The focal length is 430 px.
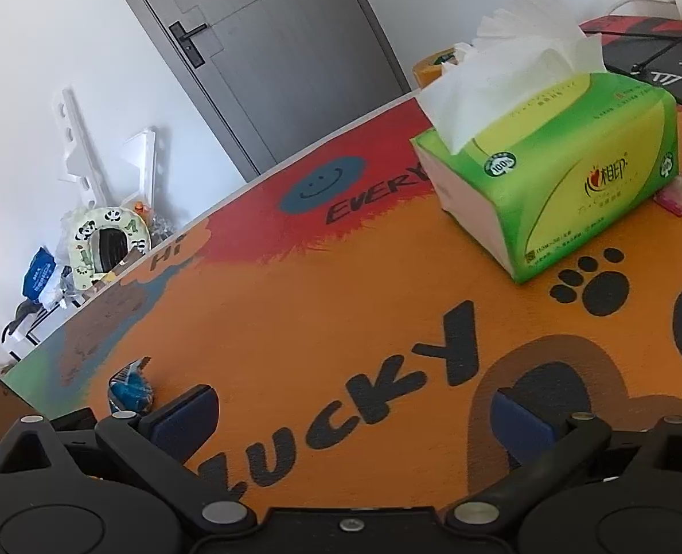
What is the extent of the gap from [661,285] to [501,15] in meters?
0.167

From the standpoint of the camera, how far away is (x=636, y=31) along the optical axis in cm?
37.7

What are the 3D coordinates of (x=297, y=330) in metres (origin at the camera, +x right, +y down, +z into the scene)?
(-0.027, 0.034, 0.268)

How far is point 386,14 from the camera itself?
1.500 metres

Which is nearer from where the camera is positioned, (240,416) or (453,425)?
(453,425)

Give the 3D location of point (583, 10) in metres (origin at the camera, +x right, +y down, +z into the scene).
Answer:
(0.433, -0.488, 0.572)

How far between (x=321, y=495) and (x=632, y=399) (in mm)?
138

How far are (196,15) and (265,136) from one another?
0.646 meters

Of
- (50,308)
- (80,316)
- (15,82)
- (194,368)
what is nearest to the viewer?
(194,368)

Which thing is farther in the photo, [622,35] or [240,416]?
[622,35]

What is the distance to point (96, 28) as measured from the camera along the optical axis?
54.57 inches

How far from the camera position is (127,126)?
1646mm

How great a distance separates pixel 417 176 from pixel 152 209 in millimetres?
1642

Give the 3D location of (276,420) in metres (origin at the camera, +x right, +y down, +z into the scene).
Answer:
(-0.035, 0.077, 0.220)

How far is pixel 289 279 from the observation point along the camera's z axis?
0.316 metres

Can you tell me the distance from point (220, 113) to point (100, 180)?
624 millimetres

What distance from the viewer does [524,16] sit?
189 mm

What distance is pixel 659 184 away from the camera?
7.44 inches

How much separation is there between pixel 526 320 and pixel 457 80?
5.04 inches

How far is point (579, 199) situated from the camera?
0.180 meters

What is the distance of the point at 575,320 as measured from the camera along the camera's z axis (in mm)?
175

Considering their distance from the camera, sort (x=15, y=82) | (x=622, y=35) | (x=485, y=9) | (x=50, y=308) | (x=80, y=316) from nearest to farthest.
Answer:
(x=622, y=35) < (x=80, y=316) < (x=485, y=9) < (x=15, y=82) < (x=50, y=308)

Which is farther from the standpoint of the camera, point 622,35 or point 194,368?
point 622,35
